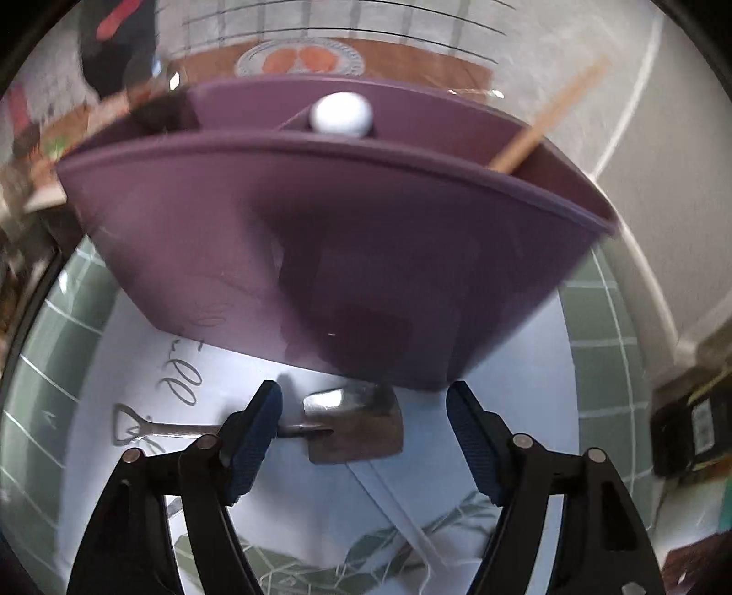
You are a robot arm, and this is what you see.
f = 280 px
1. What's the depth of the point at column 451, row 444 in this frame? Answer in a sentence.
Seen from the camera, the point at column 451, row 444 lies at a depth of 119 mm.
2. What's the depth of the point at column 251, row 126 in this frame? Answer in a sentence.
Seen from the camera, the point at column 251, row 126 lies at a depth of 103 mm.
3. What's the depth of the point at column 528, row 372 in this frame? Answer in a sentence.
Seen from the camera, the point at column 528, row 372 lies at a depth of 141 mm.
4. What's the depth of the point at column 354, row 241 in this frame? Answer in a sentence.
Seen from the camera, the point at column 354, row 241 lies at a depth of 61 mm.
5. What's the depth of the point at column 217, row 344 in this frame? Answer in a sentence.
Seen from the camera, the point at column 217, row 344 lies at a depth of 127 mm.
